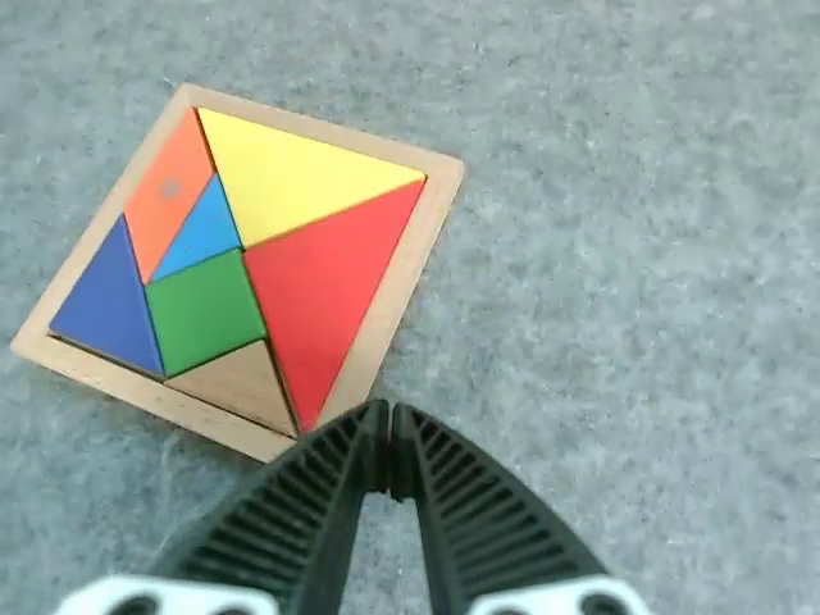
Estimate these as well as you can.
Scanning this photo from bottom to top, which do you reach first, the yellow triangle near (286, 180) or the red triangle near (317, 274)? The red triangle.
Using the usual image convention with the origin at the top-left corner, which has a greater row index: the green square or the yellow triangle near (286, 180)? The green square.
